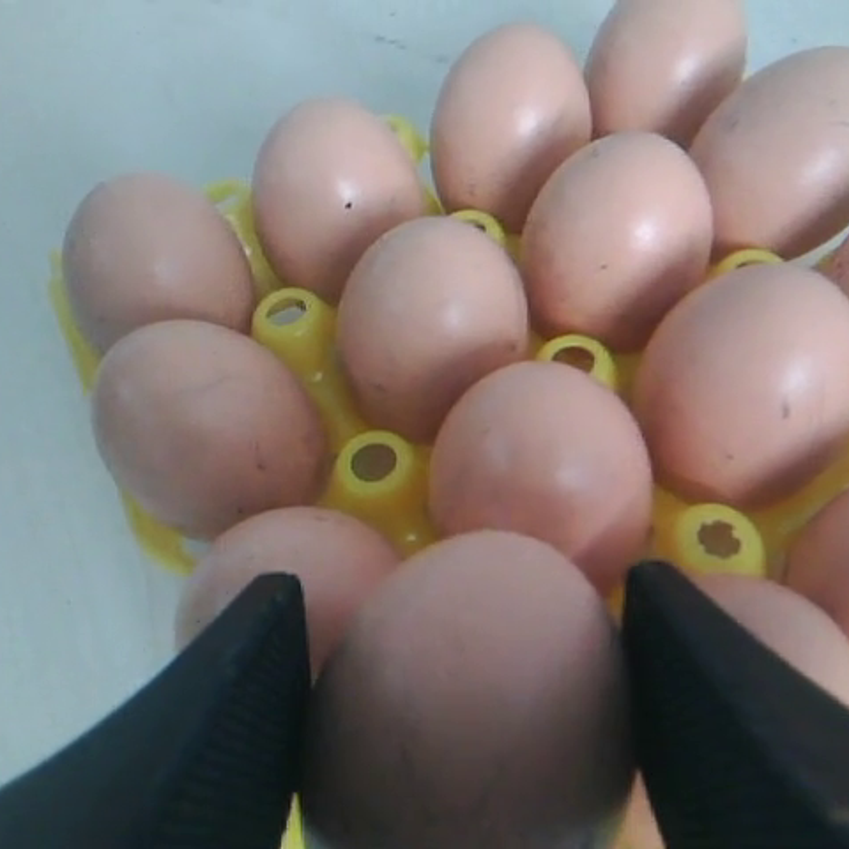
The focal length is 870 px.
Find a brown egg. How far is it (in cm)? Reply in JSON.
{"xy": [467, 726], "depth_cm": 9.5}
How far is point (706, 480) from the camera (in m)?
0.168
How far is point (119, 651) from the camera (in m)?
0.212
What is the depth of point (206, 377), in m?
0.167
